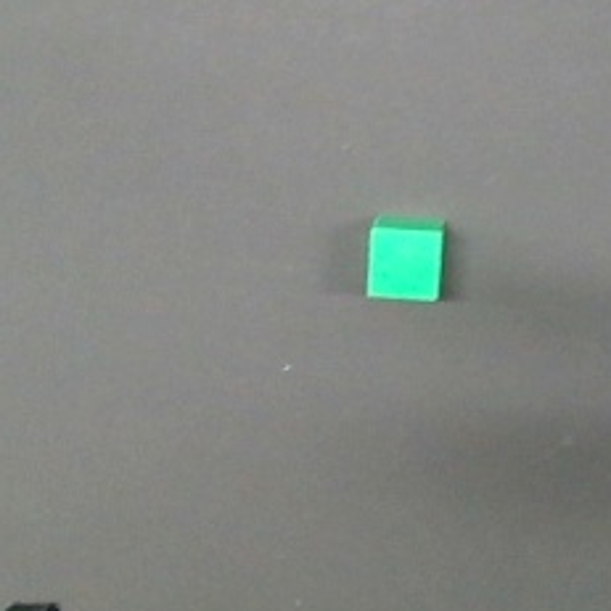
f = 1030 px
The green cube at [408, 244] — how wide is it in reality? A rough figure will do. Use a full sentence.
In reality, the green cube at [408, 244] is 4 centimetres wide.
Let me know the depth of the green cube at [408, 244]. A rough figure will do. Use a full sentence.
The green cube at [408, 244] is at a depth of 51 centimetres.
